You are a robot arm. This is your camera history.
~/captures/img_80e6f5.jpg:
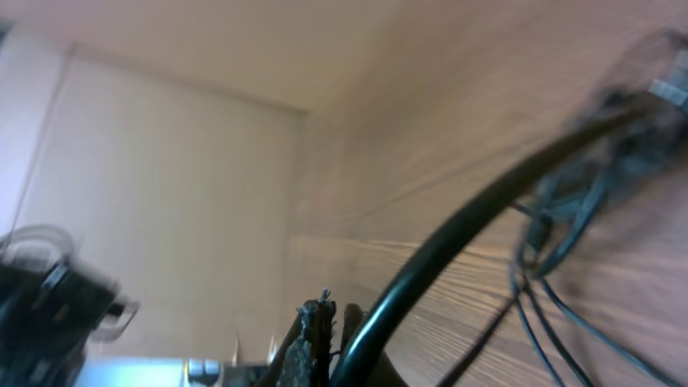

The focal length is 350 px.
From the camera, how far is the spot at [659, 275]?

around 19.5cm

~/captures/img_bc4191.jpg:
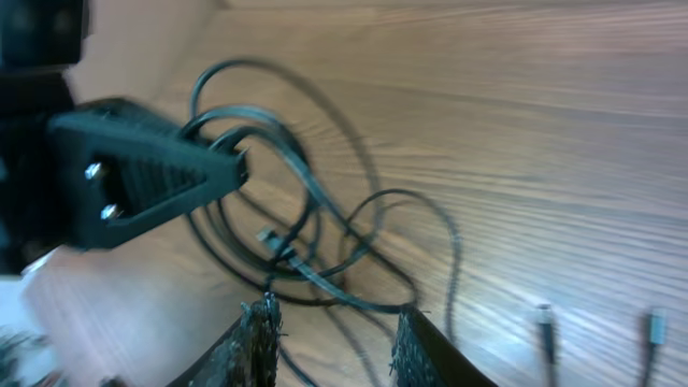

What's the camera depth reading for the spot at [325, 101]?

around 57.9cm

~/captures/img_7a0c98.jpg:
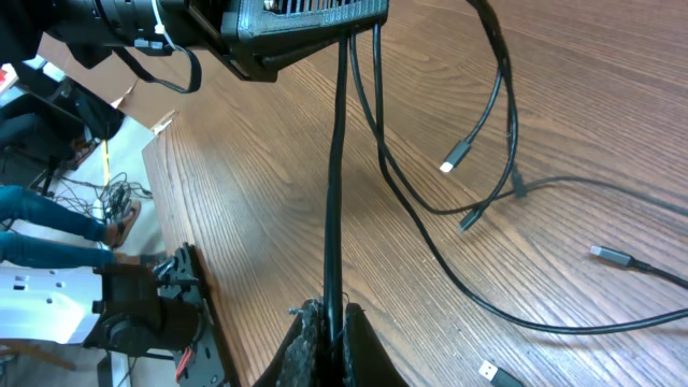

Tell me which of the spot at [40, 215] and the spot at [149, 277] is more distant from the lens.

the spot at [40, 215]

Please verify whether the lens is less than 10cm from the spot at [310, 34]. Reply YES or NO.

NO

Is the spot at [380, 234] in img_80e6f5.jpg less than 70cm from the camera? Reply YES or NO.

YES

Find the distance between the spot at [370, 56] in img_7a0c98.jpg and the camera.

around 59.5cm

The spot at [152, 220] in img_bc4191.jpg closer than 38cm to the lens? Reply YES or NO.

YES

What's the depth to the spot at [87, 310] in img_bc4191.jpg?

around 62.7cm

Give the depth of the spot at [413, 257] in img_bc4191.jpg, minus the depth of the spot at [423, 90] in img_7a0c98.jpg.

-9.8cm

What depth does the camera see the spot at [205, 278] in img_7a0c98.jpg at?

around 54.7cm

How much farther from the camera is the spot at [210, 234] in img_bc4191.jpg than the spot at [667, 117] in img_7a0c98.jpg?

23.0cm

